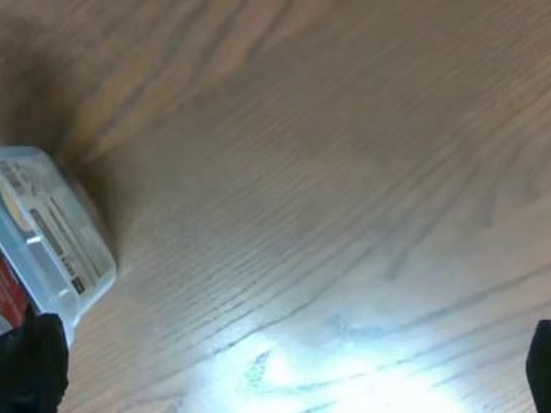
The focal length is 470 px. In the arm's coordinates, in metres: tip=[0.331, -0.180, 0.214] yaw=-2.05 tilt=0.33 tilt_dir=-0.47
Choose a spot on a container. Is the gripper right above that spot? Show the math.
Container: at (6, 179)
Where the gripper would land: (300, 202)
Gap right in the image ≈ -0.157 m
Gap up in the image ≈ 0.021 m
Image right, in the arm's axes = (cos(yaw), sin(yaw)) = (cos(-2.05), sin(-2.05)) = (-0.461, -0.887)
Image up, in the arm's axes = (-sin(yaw), cos(yaw)) = (0.887, -0.461)
Move = gap right × image right + gap up × image up = -0.157 × (-0.461, -0.887) + 0.021 × (0.887, -0.461) = (0.091, 0.130) m
New position = tip + move = (0.331, -0.180) + (0.091, 0.130) = (0.422, -0.050) m
Distance to move = √(0.091² + 0.130²) = 0.159 m
Lined up (within 0.02 m)? 0.159 ≥ 0.02, so no
